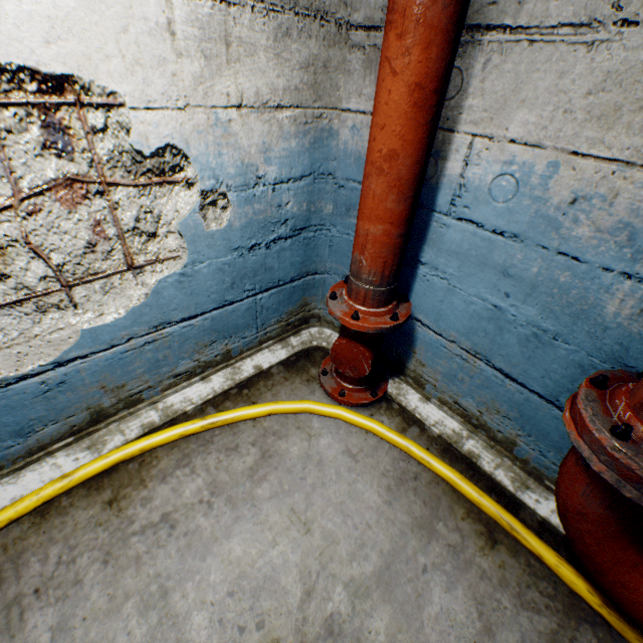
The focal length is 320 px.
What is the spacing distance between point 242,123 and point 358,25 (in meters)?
0.71

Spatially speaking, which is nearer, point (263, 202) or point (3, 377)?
point (3, 377)

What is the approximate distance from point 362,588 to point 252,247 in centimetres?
174

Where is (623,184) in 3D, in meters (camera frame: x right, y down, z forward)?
(1.00, -0.45, 1.06)

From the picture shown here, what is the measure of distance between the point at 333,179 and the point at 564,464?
5.88ft

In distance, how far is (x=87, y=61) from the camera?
1.03 m

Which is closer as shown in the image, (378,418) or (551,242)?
(551,242)

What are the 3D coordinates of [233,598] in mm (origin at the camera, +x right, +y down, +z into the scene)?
(-368, 1158, 1345)

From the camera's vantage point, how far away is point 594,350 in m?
1.30

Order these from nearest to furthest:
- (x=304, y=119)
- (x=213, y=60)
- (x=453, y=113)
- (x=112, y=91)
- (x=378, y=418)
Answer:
(x=112, y=91), (x=213, y=60), (x=453, y=113), (x=304, y=119), (x=378, y=418)

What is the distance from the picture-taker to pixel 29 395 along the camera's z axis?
56.1 inches

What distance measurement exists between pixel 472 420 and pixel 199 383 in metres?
1.69

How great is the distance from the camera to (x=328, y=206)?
2010mm

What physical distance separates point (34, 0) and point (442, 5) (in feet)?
3.94

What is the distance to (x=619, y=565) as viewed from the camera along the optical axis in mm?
1182

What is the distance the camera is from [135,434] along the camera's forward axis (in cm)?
183

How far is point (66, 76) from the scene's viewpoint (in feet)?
3.34

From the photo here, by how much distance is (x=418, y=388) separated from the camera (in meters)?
2.11

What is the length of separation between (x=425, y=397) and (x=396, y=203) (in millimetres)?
1259

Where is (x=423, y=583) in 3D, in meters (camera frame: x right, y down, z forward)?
(0.45, 1.17, 1.43)

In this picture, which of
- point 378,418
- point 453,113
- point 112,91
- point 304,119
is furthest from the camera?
point 378,418

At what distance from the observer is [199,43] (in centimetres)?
120

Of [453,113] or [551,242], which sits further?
[453,113]
